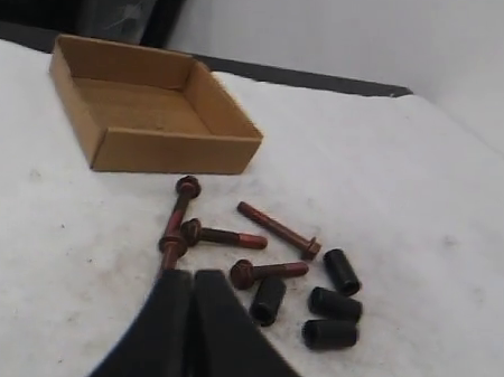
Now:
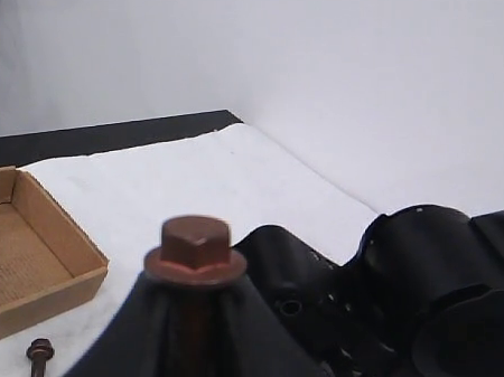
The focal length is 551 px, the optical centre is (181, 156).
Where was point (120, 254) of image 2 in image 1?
[274, 154]
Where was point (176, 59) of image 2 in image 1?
[360, 35]
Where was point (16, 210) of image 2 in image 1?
[185, 98]
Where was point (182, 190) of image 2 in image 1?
[346, 130]
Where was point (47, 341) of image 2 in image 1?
[196, 180]
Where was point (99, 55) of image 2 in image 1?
[281, 34]
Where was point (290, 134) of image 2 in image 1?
[479, 113]
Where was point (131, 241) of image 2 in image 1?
[287, 149]
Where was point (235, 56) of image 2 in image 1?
[426, 29]
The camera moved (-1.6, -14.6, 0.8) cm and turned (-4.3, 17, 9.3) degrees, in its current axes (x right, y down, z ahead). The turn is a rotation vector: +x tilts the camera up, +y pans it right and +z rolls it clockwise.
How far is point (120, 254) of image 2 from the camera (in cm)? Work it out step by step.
Match in image 1: (274, 154)
Lens distortion: small
Without the rotation = (274, 154) rotated by (4.3, -17, -9.3) degrees = (105, 111)
Parallax in y = 111 - 254 = -143 px
Pixels from centre = 111 - 156 = -45 px
Depth = (focal length * move down - pixels from centre * move ahead) / parallax = (551 * (-14.6) - (-45) * 0.8) / (-143) = (-8044.6 - (-36)) / (-143) = -8008.6 / (-143) = 56.0 cm
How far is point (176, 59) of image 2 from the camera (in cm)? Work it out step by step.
Match in image 1: (360, 35)
Lens distortion: small
Without the rotation = (360, 35) rotated by (4.3, -17, -9.3) degrees = (169, -17)
Parallax in y = -17 - 59 = -76 px
Pixels from centre = -17 - 156 = -173 px
Depth = (focal length * move down - pixels from centre * move ahead) / parallax = (551 * (-14.6) - (-173) * 0.8) / (-76) = (-8044.6 - (-138.4)) / (-76) = -7906.2 / (-76) = 104.0 cm
